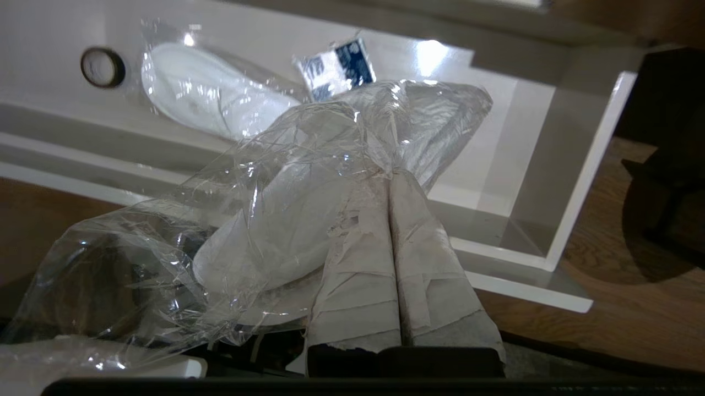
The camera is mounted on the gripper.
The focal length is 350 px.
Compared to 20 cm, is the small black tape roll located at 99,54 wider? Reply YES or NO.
NO
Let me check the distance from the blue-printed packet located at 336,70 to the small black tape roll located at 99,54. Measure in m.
0.401 m
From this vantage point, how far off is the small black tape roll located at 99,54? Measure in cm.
57.8 cm
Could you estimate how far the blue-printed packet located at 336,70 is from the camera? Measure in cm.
53.9 cm
